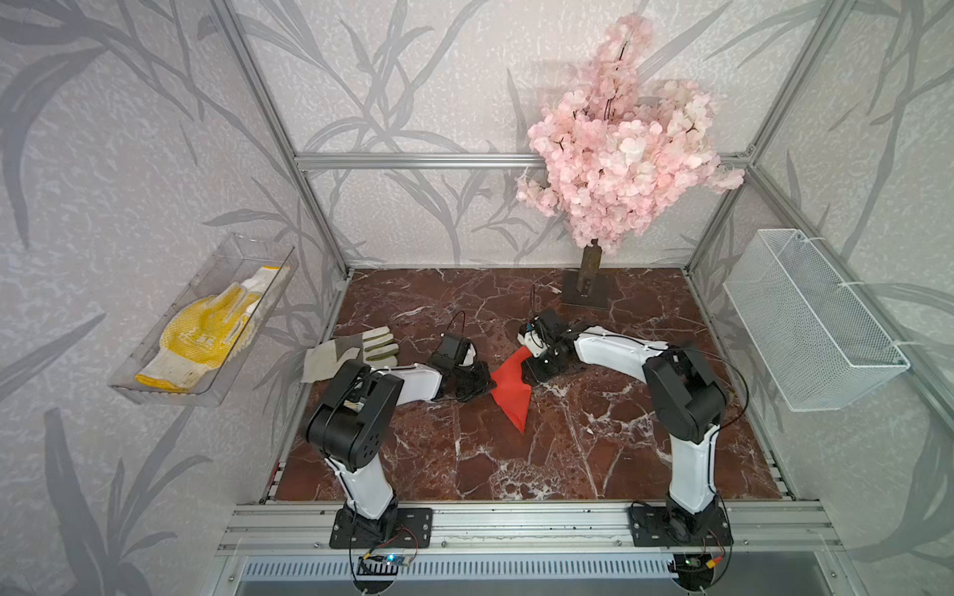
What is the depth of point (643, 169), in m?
0.626
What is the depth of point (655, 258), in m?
1.267
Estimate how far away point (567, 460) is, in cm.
84.0
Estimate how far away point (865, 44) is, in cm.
68.6
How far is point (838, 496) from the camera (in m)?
0.743
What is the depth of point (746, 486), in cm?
80.8
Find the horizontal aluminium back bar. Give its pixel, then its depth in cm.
(307, 162), 95.4 cm
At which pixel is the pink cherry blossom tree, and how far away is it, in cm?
(618, 158), 61.0 cm
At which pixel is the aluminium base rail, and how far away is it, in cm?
(253, 529), 76.9 cm
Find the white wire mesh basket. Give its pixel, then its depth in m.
(827, 354), 0.619 m
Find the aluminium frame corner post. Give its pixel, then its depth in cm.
(230, 8), 71.8 cm
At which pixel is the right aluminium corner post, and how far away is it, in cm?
(834, 13), 71.6 cm
